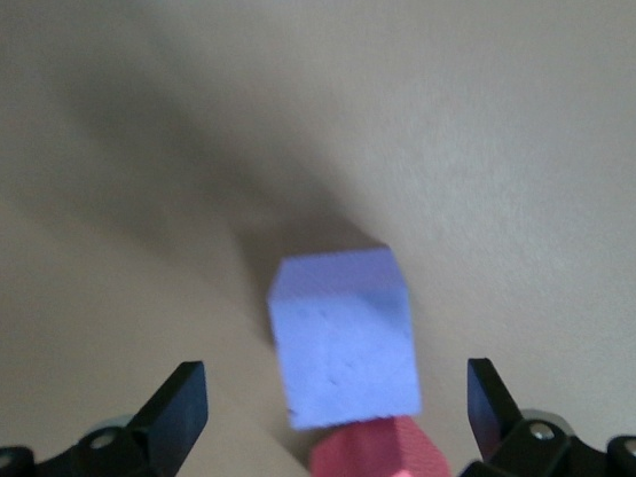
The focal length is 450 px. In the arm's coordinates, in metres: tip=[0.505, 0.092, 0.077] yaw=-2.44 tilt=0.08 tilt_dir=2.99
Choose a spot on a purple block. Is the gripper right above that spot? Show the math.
Purple block: at (339, 311)
Where the gripper would land: (337, 336)
Error right in the image ≈ 0.001 m
Error up in the image ≈ 0.011 m
Image right, in the arm's axes = (cos(yaw), sin(yaw)) = (cos(-2.44), sin(-2.44)) = (-0.764, -0.645)
Image up, in the arm's axes = (-sin(yaw), cos(yaw)) = (0.645, -0.764)
Move = error right × image right + error up × image up = 0.001 × (-0.764, -0.645) + 0.011 × (0.645, -0.764) = (0.006, -0.009) m
Target = tip + move = (0.505, 0.092) + (0.006, -0.009) = (0.511, 0.083) m
Length of the move = √(0.006² + (-0.009)²) = 0.011 m
Lined up (within 0.02 m)? 0.011 < 0.02, so yes
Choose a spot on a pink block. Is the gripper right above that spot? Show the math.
Pink block: at (391, 447)
Where the gripper would land: (337, 336)
Error right in the image ≈ 0.025 m
Error up in the image ≈ -0.075 m
Image right, in the arm's axes = (cos(yaw), sin(yaw)) = (cos(-2.44), sin(-2.44)) = (-0.764, -0.645)
Image up, in the arm's axes = (-sin(yaw), cos(yaw)) = (0.645, -0.764)
Move = error right × image right + error up × image up = 0.025 × (-0.764, -0.645) + (-0.075) × (0.645, -0.764) = (-0.067, 0.041) m
Target = tip + move = (0.505, 0.092) + (-0.067, 0.041) = (0.438, 0.133) m
Length of the move = √((-0.067)² + 0.041²) = 0.079 m
Lined up (within 0.02 m)? 0.079 ≥ 0.02, so no
